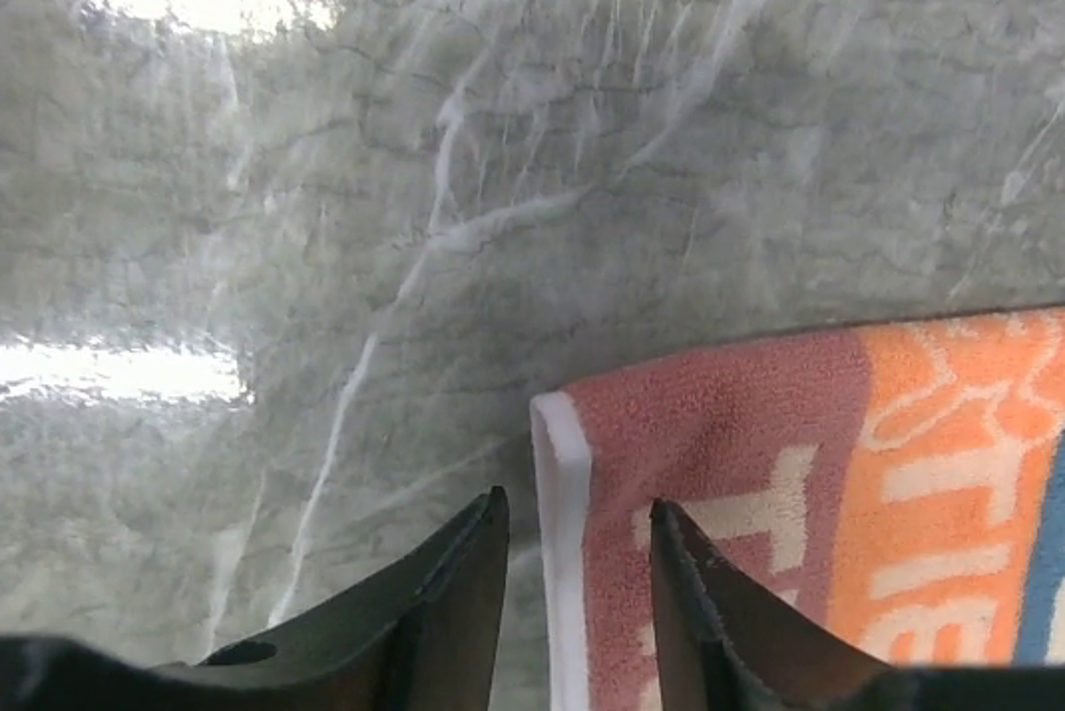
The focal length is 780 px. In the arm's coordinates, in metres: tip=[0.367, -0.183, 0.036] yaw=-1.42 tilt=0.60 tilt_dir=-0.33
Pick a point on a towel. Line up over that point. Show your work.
Towel: at (998, 486)
Where the gripper would land: (564, 491)
Error right in the picture ≈ 0.112 m
Error up in the picture ≈ -0.014 m
Picture right, in the arm's axes = (cos(yaw), sin(yaw)) = (cos(-1.42), sin(-1.42)) = (0.150, -0.989)
Picture up, in the arm's axes = (-sin(yaw), cos(yaw)) = (0.989, 0.150)
Move = error right · picture right + error up · picture up = 0.112 · (0.150, -0.989) + (-0.014) · (0.989, 0.150) = (0.003, -0.113) m
New position = tip + move = (0.367, -0.183) + (0.003, -0.113) = (0.370, -0.296) m
Length of the move = √(0.003² + (-0.113)²) = 0.113 m
Lined up already (within 0.02 m)? 0.113 ≥ 0.02, so no
